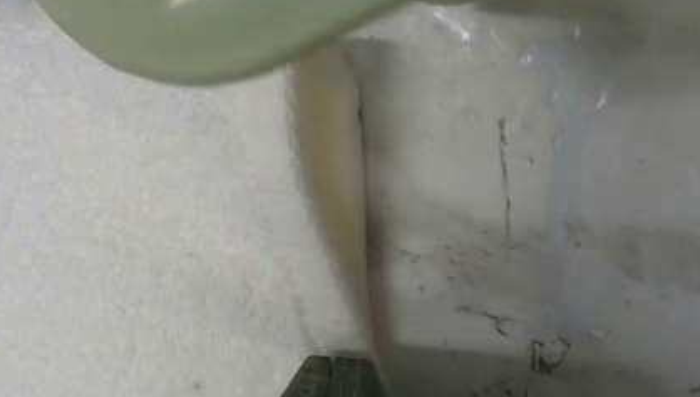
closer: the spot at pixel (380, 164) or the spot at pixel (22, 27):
spot at pixel (380, 164)
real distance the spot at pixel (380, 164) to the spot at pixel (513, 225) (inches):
1
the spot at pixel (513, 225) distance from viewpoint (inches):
5
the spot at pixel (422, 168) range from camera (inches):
5
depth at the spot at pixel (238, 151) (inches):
6
